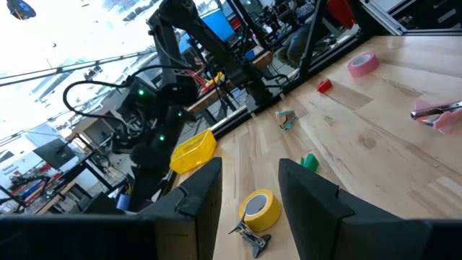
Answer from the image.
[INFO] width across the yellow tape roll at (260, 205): 2.2in
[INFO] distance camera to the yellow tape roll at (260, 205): 13.8in
